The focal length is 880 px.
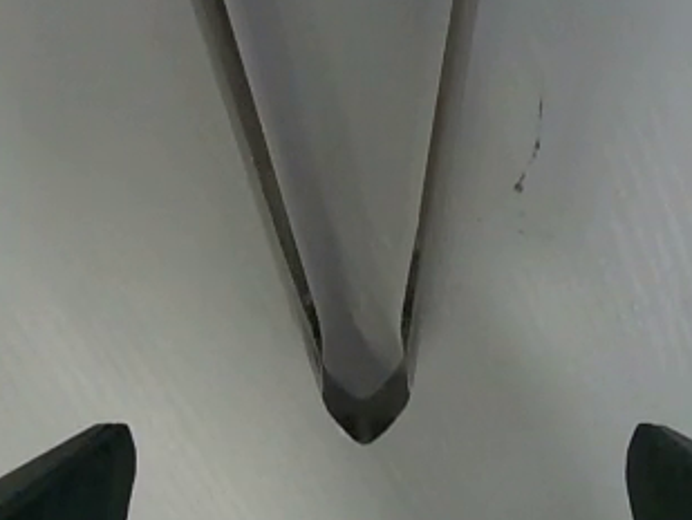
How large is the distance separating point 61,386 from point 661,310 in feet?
0.527

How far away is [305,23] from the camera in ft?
0.686

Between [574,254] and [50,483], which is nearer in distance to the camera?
[50,483]

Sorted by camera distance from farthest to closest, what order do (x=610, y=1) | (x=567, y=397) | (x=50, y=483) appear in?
(x=567, y=397), (x=610, y=1), (x=50, y=483)

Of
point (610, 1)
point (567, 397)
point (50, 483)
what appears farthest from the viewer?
point (567, 397)

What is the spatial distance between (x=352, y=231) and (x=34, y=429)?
0.102 meters

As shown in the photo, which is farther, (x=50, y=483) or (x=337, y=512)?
(x=337, y=512)

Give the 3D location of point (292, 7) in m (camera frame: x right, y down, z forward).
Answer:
(-0.012, -0.058, 0.208)

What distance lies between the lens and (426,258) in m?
0.224

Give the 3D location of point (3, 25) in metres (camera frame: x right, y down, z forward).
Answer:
(-0.079, -0.054, 0.210)

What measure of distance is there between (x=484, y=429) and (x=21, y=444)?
12.7 centimetres

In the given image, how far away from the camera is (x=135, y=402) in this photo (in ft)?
0.775

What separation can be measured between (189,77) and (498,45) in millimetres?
73

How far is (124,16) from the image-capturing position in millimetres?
209

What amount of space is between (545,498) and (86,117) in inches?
6.25

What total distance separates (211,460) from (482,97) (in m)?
0.121

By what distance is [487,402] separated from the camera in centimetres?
23.5

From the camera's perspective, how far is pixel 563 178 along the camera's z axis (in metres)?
0.218

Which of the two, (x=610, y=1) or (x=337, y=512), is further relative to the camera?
(x=337, y=512)

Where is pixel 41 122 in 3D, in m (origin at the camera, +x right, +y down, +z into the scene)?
(-0.073, -0.033, 0.216)

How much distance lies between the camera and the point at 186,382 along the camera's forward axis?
9.22 inches

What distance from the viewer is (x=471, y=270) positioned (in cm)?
22.5

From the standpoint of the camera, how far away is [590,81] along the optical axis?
0.695 ft
